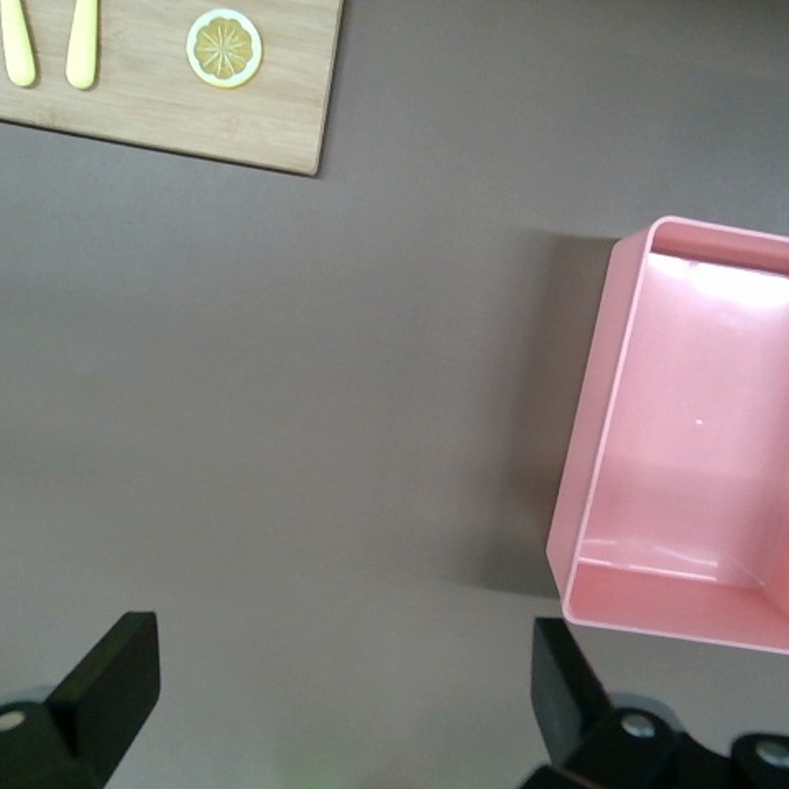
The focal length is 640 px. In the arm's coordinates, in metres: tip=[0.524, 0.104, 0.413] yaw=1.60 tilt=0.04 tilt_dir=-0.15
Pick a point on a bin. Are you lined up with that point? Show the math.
Bin: pixel (585, 477)
Going straight down, the gripper lands at: (380, 390)
Gap right in the picture ≈ 0.166 m
Gap up in the picture ≈ -0.061 m
Picture right, in the arm's axes = (cos(yaw), sin(yaw)) = (cos(1.60), sin(1.60)) = (-0.029, 1.000)
Picture up, in the arm's axes = (-sin(yaw), cos(yaw)) = (-1.000, -0.029)
Move = gap right × picture right + gap up × picture up = 0.166 × (-0.029, 1.000) + (-0.061) × (-1.000, -0.029) = (0.056, 0.168) m
Target = tip + move = (0.524, 0.104) + (0.056, 0.168) = (0.580, 0.272) m
Distance to move = √(0.056² + 0.168²) = 0.177 m
Lined up (within 0.02 m)? 0.177 ≥ 0.02, so no
